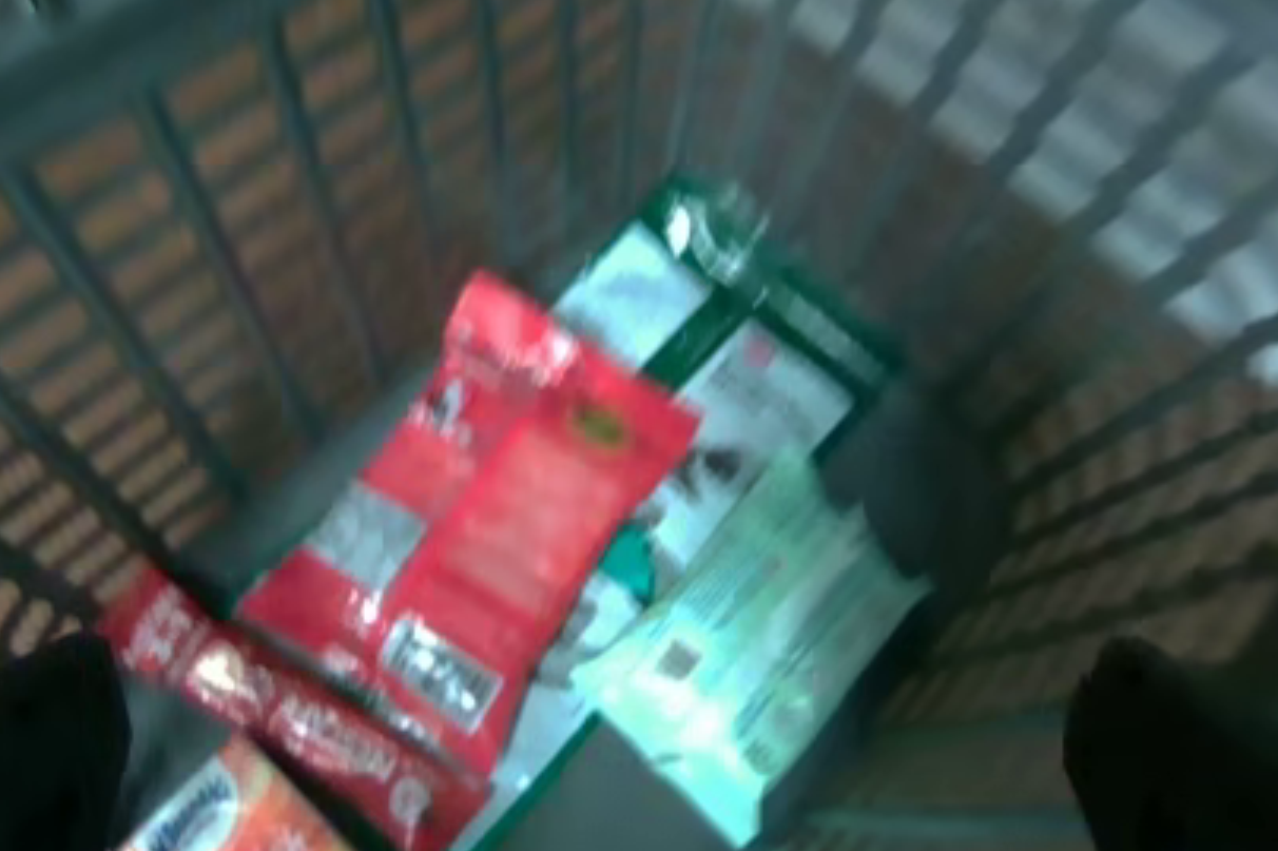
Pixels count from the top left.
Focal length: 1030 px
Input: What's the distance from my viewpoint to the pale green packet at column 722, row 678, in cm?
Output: That's 37.9 cm.
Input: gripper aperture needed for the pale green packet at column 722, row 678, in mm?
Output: About 74 mm across.
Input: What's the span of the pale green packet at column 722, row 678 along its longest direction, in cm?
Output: It measures roughly 12.4 cm.
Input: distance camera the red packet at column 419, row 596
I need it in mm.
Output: Maybe 374 mm.
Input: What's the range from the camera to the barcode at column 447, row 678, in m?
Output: I'd estimate 0.366 m.
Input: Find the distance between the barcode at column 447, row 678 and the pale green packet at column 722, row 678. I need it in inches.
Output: About 4.0 in, straight-line.
